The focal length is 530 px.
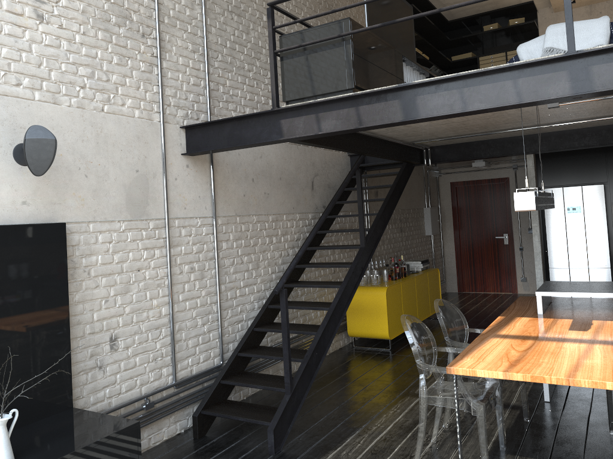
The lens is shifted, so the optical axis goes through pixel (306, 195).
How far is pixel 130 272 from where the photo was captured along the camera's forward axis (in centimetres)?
394

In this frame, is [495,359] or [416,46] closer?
[495,359]

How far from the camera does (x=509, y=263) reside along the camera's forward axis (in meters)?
10.2

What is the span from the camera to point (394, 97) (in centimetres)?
357

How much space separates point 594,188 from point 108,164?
592 cm

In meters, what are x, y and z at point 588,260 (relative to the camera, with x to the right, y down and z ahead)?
(3.63, 0.84, 6.82)

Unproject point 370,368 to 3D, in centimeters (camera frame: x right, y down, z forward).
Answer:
(69, 187, 572)

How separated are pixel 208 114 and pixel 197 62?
18.6 inches

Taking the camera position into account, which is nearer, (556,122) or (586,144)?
(556,122)

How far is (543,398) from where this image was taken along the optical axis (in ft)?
14.9

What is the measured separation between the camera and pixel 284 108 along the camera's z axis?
13.0 feet

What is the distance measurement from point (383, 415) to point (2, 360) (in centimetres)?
286

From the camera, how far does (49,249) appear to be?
130 inches

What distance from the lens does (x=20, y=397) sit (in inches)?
121

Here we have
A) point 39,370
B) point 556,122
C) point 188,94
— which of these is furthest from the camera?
point 556,122

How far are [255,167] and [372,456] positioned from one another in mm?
2886

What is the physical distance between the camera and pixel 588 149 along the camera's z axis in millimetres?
6844

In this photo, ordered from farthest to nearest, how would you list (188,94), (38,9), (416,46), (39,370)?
(416,46)
(188,94)
(38,9)
(39,370)

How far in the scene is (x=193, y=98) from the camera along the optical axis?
15.3ft

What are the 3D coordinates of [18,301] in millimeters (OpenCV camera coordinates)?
(-1685, 623, 3097)

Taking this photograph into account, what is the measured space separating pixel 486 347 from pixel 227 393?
7.12ft

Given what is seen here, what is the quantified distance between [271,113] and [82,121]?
135 centimetres
